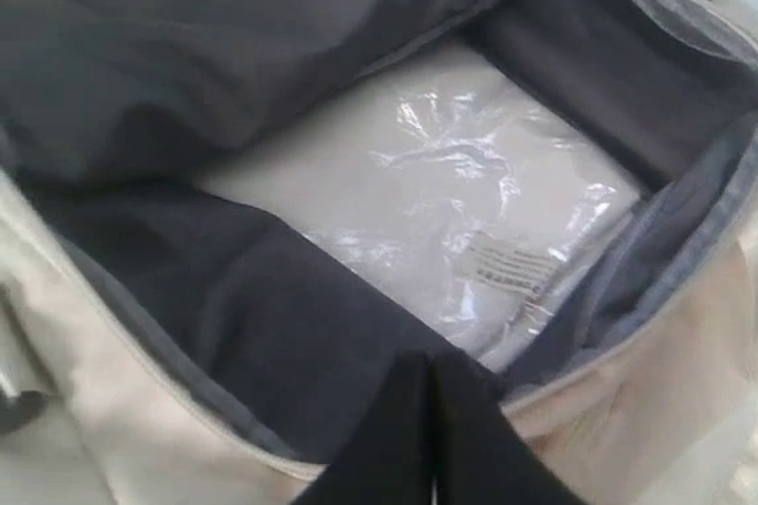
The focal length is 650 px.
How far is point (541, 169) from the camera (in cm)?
38.0
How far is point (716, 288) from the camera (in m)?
0.340
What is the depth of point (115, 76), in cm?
28.5
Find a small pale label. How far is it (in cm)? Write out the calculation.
Location: (495, 262)
Edges: (465, 252), (551, 279)
Apparent span = √((551 - 465)² + (279 - 252)²) = 90 px
Actual span ≈ 4.6 cm
Distance = focal length × actual span / apparent span = 650 × 4.6 / 90 = 33.2 cm
